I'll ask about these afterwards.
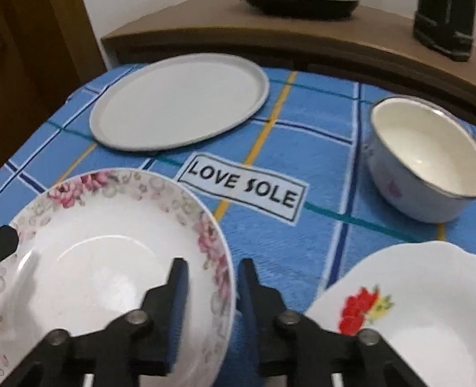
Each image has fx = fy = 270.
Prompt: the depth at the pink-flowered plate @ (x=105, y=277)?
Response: 14.3 cm

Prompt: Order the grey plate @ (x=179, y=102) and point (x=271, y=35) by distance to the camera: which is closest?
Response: The grey plate @ (x=179, y=102)

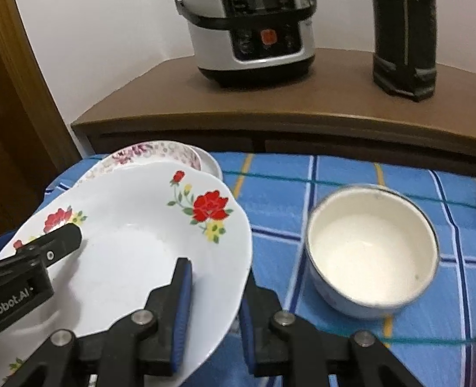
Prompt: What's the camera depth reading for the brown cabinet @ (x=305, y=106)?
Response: 32.5 cm

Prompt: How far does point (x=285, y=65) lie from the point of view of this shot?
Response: 36.1 cm

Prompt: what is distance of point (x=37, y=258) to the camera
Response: 9.3 cm

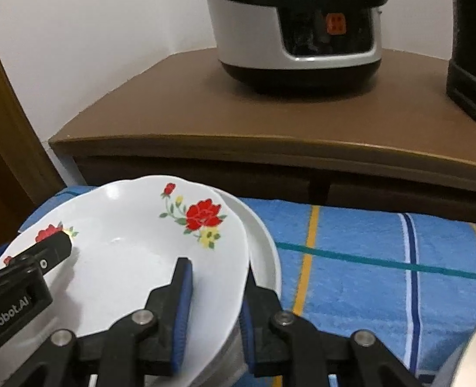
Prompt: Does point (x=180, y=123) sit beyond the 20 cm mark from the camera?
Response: Yes

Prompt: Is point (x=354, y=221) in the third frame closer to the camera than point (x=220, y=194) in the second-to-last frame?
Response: No

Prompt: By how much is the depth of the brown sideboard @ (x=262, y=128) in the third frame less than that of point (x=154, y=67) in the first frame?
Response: 10.0 cm

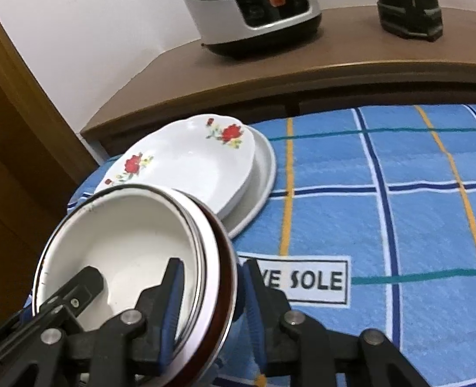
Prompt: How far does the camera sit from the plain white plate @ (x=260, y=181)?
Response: 24.3 cm

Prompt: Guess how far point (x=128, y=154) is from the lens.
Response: 29.9 cm

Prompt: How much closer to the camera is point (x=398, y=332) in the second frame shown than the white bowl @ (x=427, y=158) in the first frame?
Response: 3.0 cm

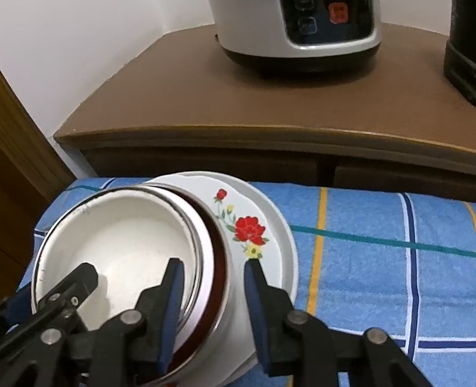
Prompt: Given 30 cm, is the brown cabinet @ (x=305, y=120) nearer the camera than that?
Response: Yes

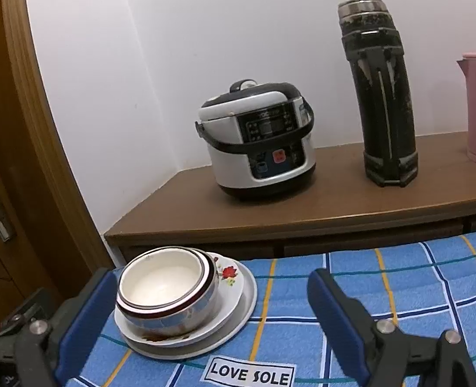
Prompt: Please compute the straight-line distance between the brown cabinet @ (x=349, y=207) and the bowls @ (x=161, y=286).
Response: 30.3 cm

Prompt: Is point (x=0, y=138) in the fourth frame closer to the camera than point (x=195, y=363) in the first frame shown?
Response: No

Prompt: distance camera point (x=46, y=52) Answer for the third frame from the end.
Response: 33.5 cm

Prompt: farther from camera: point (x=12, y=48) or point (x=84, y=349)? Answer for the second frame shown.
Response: Point (x=12, y=48)

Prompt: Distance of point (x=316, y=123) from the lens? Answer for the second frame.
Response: 31.5 cm

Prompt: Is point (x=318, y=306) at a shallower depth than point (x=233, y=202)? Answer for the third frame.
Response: Yes

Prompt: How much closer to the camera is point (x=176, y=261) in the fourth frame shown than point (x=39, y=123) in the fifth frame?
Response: 18.6 cm

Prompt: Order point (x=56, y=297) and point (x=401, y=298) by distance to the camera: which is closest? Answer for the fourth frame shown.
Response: Point (x=56, y=297)

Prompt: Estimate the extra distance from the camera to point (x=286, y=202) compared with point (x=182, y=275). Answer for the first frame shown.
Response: 7.2 cm

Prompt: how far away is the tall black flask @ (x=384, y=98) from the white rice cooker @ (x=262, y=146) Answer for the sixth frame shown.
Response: 22.2 cm

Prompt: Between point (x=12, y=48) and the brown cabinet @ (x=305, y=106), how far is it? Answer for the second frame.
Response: 48.1 cm

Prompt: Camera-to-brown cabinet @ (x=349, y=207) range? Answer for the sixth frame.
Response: 40.2 cm

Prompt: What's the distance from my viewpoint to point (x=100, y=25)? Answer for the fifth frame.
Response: 36.4 cm

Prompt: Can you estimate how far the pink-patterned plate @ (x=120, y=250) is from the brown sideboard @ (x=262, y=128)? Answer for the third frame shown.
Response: 15.4 cm

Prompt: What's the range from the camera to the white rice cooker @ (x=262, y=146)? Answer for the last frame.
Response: 44.2 cm

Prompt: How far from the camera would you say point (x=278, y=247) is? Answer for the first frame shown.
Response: 15.8 cm

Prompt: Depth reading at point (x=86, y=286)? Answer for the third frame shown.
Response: 14.4 cm

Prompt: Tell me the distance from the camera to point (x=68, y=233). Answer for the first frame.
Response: 16.0 cm

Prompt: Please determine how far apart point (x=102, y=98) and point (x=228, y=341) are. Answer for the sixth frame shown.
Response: 58.5 cm

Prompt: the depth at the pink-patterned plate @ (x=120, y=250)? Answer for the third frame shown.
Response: 16.4 cm

